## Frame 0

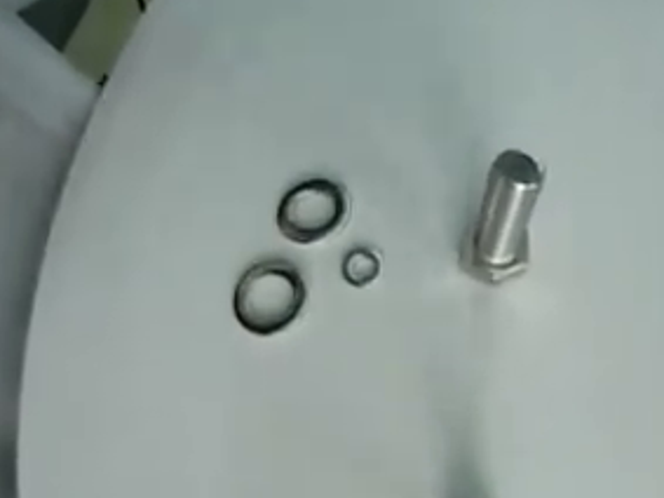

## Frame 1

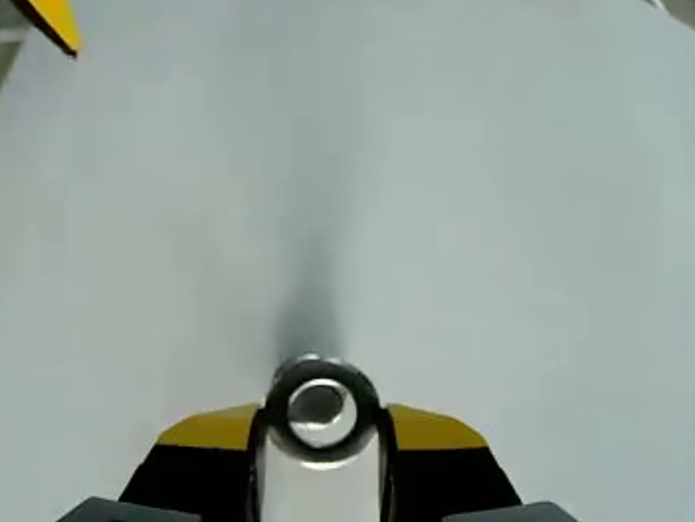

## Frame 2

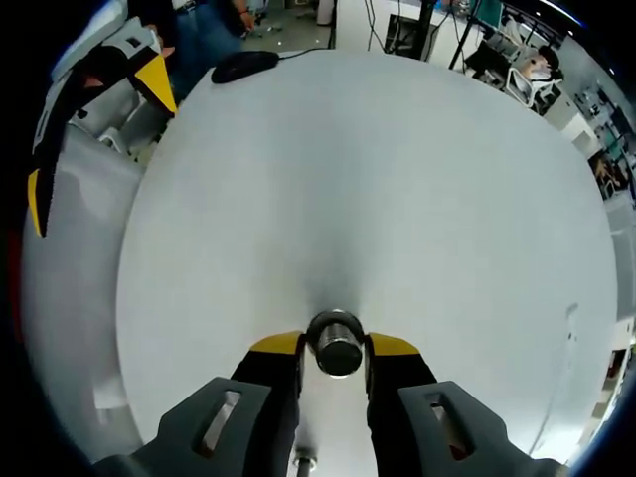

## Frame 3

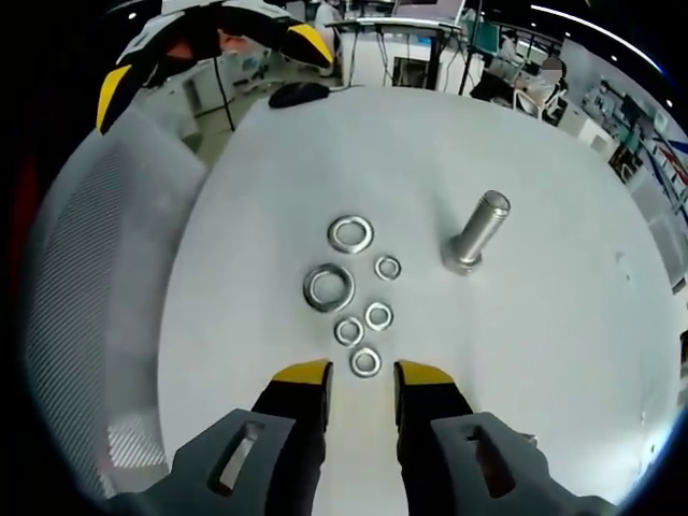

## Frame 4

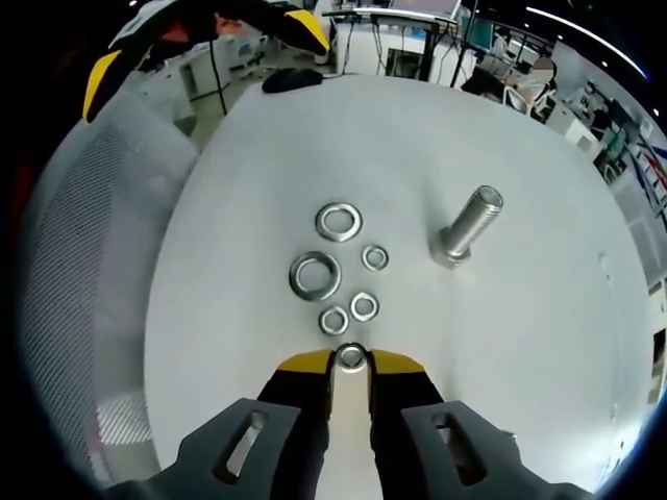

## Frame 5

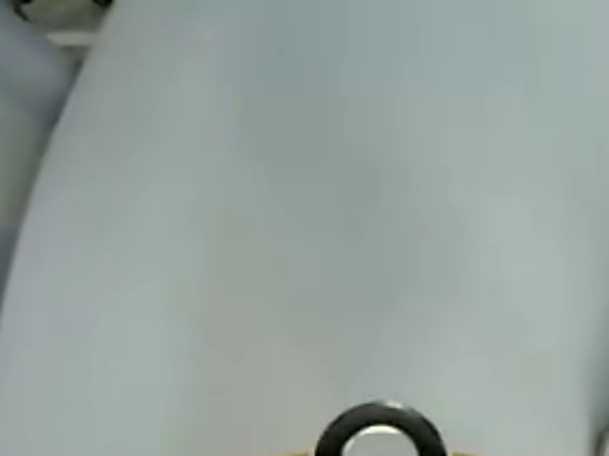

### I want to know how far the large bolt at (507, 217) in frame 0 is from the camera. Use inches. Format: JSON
{"result_in": 6.9}

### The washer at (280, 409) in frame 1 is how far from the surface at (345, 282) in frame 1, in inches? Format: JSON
{"result_in": 4.1}

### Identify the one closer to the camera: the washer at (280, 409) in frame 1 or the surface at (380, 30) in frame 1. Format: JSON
{"result": "washer at (280, 409) in frame 1"}

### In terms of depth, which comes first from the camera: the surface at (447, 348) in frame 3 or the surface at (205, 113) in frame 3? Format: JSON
{"result": "surface at (447, 348) in frame 3"}

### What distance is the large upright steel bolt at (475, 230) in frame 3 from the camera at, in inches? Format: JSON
{"result_in": 5.0}

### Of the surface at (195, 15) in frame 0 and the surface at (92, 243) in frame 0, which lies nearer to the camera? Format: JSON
{"result": "surface at (92, 243) in frame 0"}

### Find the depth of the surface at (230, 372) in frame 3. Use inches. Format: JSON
{"result_in": 4.9}

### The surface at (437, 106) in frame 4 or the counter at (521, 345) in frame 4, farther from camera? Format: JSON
{"result": "surface at (437, 106) in frame 4"}

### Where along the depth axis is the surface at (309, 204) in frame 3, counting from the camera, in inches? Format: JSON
{"result_in": 7.7}

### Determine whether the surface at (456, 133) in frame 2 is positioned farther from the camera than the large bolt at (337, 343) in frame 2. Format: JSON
{"result": true}

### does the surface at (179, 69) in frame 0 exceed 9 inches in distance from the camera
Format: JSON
{"result": true}

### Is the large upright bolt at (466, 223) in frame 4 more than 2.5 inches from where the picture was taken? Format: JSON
{"result": true}

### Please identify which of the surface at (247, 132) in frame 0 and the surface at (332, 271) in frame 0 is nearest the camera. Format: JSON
{"result": "surface at (332, 271) in frame 0"}

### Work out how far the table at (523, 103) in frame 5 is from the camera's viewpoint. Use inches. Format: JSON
{"result_in": 7.5}

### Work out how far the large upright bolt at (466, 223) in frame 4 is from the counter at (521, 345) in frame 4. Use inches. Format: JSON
{"result_in": 4.5}

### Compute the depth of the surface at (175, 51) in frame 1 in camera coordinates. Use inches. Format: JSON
{"result_in": 9.6}

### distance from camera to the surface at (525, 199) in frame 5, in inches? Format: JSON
{"result_in": 6.8}

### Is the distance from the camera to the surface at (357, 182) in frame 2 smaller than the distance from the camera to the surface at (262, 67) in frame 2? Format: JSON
{"result": true}

